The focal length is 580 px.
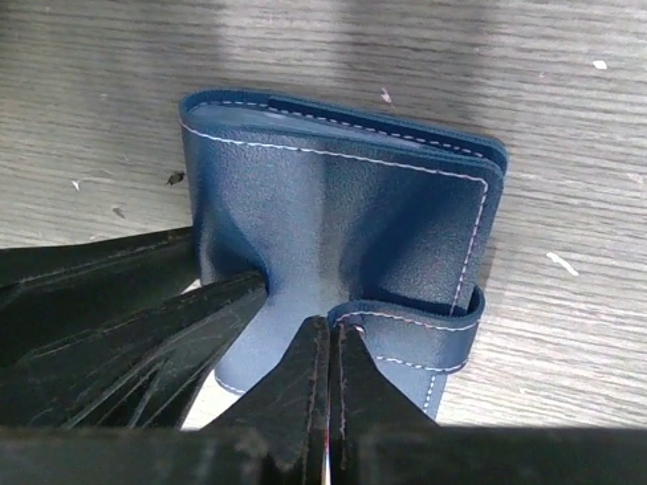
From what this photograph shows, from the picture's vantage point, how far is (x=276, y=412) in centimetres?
8.4

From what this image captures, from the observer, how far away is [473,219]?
128mm

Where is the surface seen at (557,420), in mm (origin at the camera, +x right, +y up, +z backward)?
(75, -57, -179)

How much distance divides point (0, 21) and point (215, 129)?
7.1 centimetres

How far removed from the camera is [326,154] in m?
0.131

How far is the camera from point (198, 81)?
14.6cm

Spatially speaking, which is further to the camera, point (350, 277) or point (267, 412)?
point (350, 277)

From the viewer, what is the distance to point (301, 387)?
0.310 feet

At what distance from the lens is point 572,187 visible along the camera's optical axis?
13.2 cm

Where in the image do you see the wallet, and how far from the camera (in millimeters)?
[348,200], 137 millimeters

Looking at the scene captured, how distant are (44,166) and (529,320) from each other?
0.502 feet

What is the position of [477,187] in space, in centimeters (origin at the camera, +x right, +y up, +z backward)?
(3.4, 1.2, -12.5)

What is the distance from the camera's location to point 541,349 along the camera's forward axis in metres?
0.163

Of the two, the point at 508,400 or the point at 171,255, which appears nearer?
the point at 171,255

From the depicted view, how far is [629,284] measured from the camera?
14.2 centimetres

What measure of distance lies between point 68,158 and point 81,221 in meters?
0.024

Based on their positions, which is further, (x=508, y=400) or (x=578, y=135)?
(x=508, y=400)

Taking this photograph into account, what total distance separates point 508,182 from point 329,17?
0.056 m
